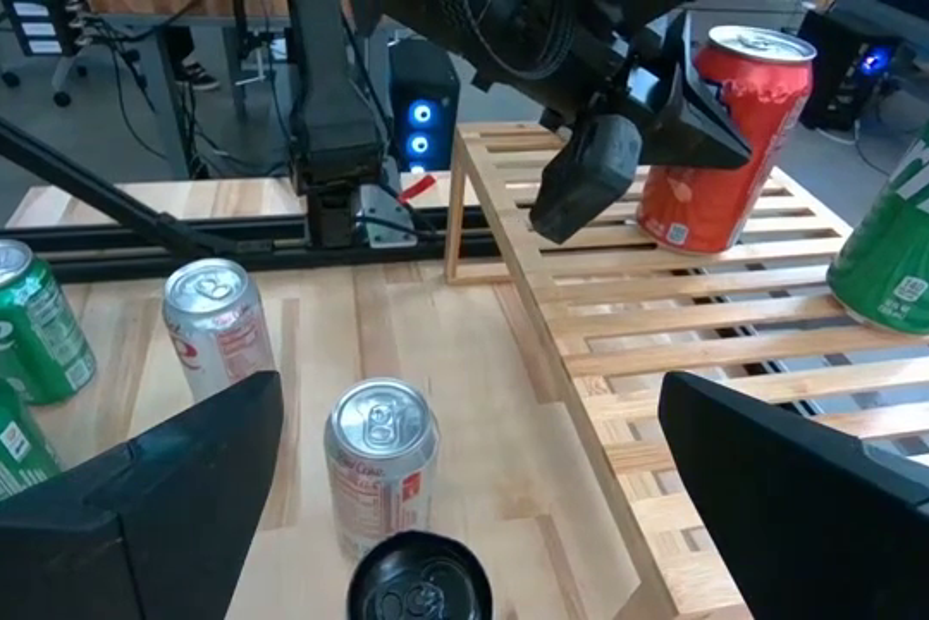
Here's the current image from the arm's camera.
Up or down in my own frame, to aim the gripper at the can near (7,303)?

Down

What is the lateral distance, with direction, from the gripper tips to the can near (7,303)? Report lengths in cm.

Left: 29.8 cm

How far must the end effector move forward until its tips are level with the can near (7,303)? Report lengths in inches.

Around 9.9 in

